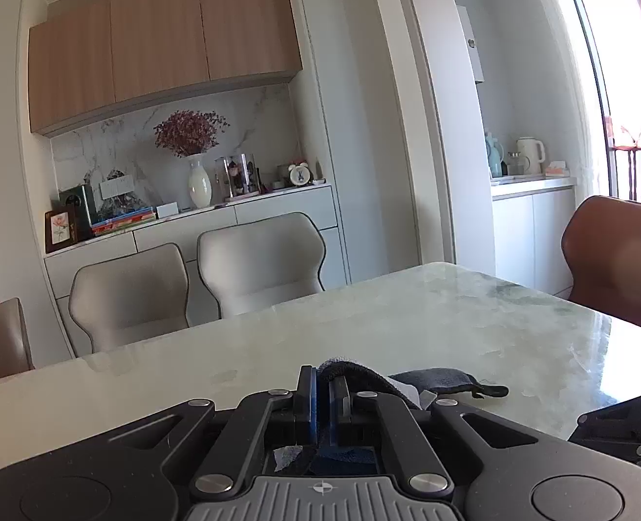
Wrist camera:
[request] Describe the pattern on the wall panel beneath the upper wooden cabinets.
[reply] Grey marble-like veining
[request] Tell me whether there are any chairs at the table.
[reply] Yes, there are chairs at the table.
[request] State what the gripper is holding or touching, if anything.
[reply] The gripper is holding a dark, bunched-up piece of cloth.
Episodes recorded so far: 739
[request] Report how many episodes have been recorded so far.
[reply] So far, 739 episodes have been recorded.
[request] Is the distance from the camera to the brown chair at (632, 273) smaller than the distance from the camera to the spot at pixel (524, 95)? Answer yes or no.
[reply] Yes.
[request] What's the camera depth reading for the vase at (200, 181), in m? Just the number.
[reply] 1.50
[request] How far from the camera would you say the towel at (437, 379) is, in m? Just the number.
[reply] 0.38
